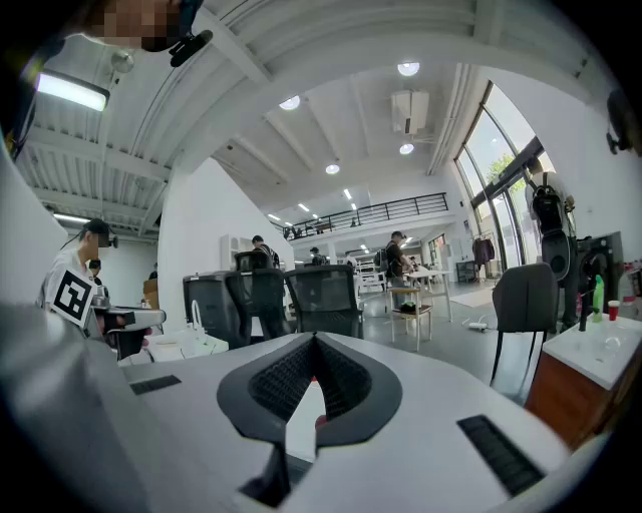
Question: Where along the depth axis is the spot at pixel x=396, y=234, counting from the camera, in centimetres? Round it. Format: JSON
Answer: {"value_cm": 248}

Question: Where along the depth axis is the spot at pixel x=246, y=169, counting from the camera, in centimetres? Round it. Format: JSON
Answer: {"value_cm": 488}

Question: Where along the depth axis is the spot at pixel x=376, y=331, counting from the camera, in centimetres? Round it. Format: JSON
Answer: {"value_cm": 206}

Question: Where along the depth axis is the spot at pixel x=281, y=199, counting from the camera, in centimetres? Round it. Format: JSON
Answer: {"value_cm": 620}

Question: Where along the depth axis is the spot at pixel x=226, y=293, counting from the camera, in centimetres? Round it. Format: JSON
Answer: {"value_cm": 134}

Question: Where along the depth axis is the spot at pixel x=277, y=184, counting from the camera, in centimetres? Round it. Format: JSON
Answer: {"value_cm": 617}

